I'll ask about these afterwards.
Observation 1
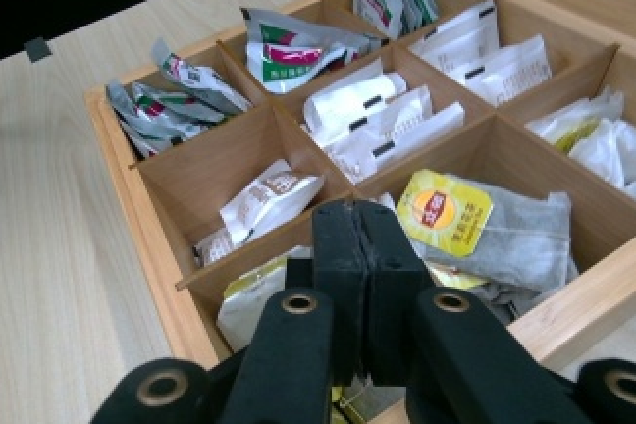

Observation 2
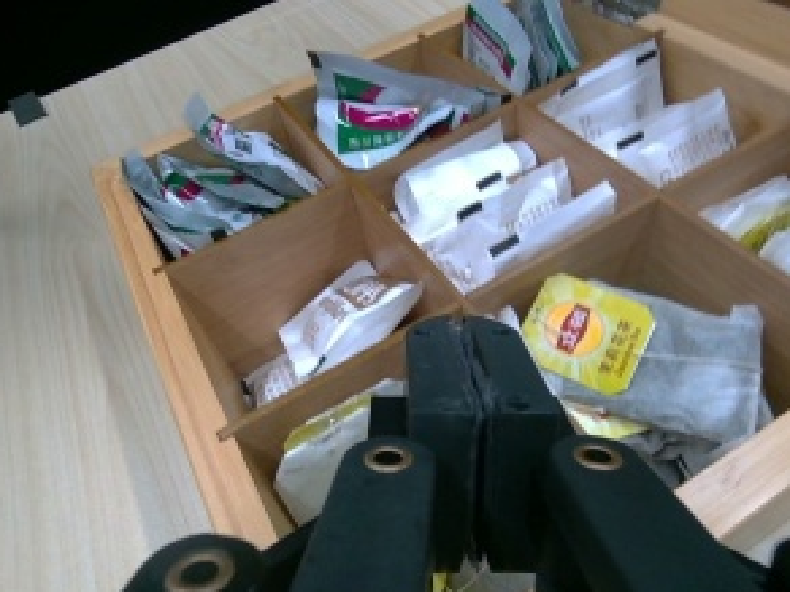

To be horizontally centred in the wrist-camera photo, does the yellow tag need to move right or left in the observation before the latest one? Left.
